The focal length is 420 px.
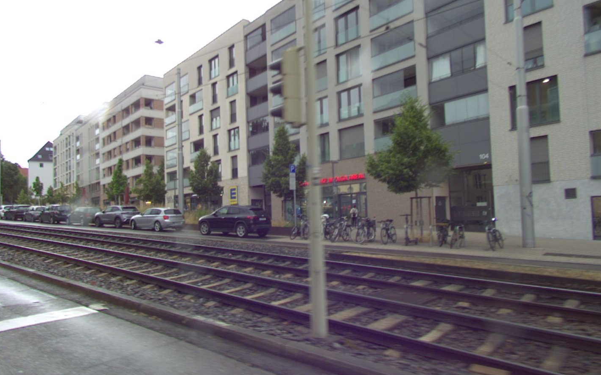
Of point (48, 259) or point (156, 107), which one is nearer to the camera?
point (48, 259)

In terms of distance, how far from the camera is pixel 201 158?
34.6m

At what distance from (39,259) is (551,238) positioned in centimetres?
1762

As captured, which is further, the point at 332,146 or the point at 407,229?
the point at 332,146

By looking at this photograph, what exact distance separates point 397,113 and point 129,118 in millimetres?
56943

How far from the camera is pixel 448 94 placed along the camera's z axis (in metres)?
26.8

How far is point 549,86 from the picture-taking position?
2308cm

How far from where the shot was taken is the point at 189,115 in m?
50.5

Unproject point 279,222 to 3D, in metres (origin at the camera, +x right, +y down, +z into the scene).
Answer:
(-1.17, 1.85, 22.80)

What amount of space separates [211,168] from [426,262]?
84.7 ft

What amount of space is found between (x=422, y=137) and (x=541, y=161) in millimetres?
7492

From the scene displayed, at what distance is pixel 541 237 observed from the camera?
18.2m

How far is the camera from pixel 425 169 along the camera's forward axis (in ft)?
63.9

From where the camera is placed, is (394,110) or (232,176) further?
(232,176)

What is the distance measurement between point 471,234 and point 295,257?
36.7 ft

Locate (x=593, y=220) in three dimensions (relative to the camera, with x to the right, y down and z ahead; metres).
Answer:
(13.53, 1.53, 21.31)

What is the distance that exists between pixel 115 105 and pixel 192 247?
66.2 meters

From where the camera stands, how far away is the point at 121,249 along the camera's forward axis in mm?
12023

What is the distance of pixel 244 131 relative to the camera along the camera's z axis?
138ft

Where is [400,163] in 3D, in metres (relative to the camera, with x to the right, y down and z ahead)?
(4.30, -1.02, 19.08)

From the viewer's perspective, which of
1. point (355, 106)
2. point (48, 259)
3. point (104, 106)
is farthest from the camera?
point (104, 106)

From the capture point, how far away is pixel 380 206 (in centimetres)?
2999

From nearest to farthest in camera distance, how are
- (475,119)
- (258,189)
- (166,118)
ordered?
(475,119) → (258,189) → (166,118)
